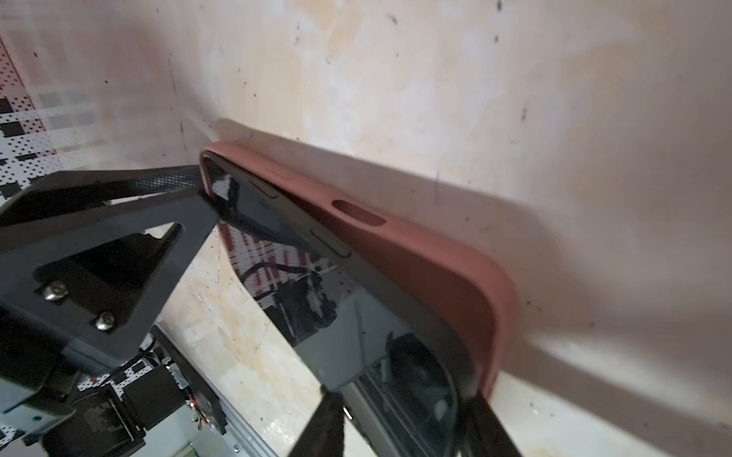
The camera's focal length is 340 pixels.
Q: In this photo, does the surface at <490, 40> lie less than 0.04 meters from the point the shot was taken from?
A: No.
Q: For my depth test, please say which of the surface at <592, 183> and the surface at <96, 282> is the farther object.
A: The surface at <96, 282> lies farther out.
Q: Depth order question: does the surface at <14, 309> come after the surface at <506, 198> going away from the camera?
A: Yes.
